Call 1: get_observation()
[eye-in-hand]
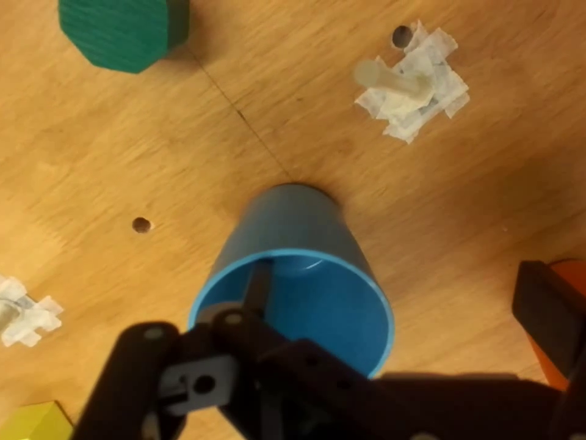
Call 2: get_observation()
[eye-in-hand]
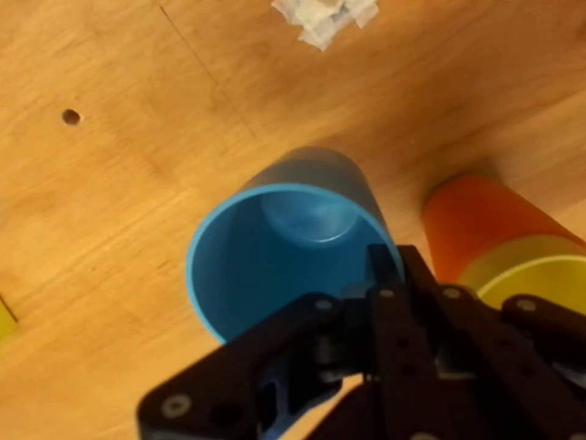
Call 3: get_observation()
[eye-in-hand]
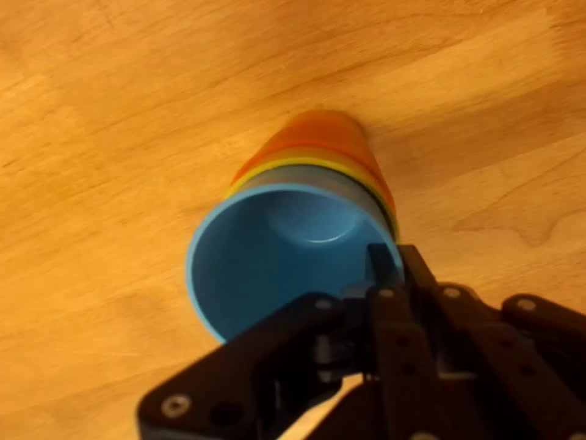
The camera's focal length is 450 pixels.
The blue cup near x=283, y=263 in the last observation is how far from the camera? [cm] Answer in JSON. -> {"result_cm": 21.8}
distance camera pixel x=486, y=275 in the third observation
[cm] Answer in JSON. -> {"result_cm": 31.0}
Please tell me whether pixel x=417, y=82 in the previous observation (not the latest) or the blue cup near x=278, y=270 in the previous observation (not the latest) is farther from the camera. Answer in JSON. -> {"result": "pixel x=417, y=82 in the previous observation (not the latest)"}
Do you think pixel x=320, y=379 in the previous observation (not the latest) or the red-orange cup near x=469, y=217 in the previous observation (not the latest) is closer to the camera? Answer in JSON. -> {"result": "pixel x=320, y=379 in the previous observation (not the latest)"}
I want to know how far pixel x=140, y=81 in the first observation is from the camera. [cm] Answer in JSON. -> {"result_cm": 20.7}
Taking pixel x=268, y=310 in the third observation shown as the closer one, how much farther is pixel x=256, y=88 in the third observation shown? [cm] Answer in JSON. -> {"result_cm": 6.6}
